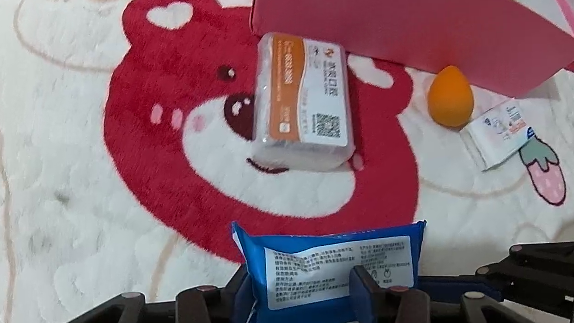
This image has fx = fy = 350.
If the camera were centred on the blue wipes pack at pixel (320, 272) and should pan to centre the small white tissue packet at pixel (500, 134), which pan direction would be an error, right or left? -> left
Hauling the blue wipes pack at pixel (320, 272) over to the orange sponge egg at pixel (451, 94), which side of the blue wipes pack at pixel (320, 272) is the trailing side, left or right? -> left
Which way, right or left, would the orange-and-white tissue pack at pixel (304, 104) travel in the picture if someone kicked it straight at the orange sponge egg at pixel (451, 94)? -> right
For an arm entering from the right edge of the camera's view, which of the small white tissue packet at pixel (500, 134) or the orange-and-white tissue pack at pixel (304, 104) is first in line? -> the small white tissue packet
If objects were handed over in order from the top of the image to the bottom, which of the orange-and-white tissue pack at pixel (304, 104) or the blue wipes pack at pixel (320, 272) would be handed over last? -> the blue wipes pack
